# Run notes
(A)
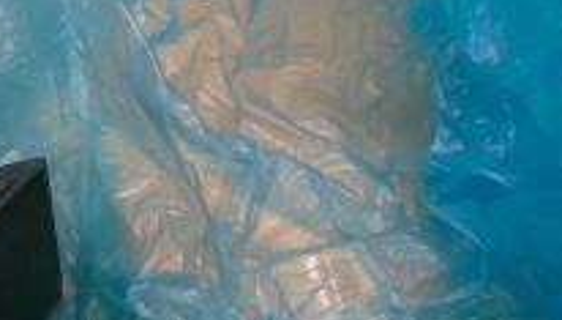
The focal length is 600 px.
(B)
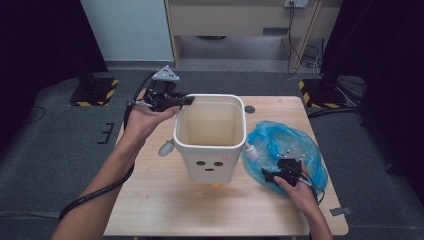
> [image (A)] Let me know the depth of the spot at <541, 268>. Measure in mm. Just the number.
74
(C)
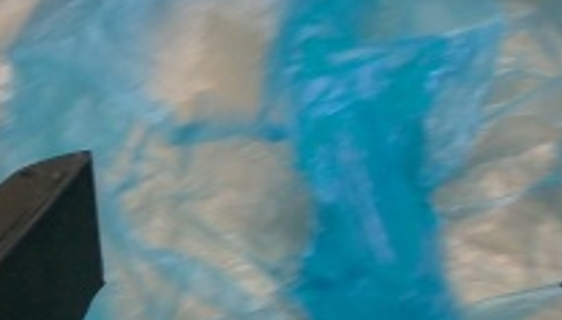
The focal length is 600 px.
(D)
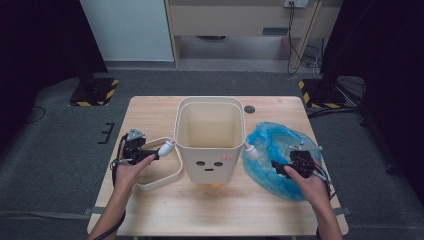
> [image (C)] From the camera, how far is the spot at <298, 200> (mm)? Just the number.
161
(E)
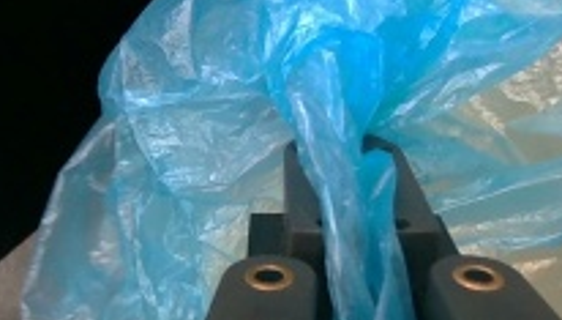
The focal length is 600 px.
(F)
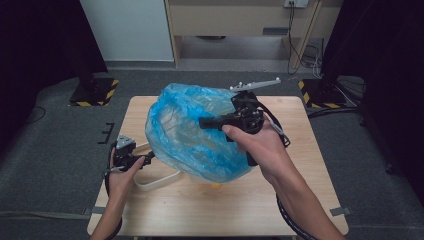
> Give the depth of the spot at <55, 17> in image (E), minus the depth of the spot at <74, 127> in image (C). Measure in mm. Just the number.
1058
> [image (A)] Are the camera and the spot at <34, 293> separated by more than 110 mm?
No
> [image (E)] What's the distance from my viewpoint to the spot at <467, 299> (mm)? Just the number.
68
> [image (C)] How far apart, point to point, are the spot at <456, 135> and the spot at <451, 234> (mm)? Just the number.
29
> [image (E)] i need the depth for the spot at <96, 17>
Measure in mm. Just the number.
1291
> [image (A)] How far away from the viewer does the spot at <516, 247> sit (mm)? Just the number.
76
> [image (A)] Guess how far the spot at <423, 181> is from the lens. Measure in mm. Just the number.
84
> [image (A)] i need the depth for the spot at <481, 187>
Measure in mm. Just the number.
81
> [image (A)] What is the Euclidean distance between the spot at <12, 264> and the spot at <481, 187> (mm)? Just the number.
64
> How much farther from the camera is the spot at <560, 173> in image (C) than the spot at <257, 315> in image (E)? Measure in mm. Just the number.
101
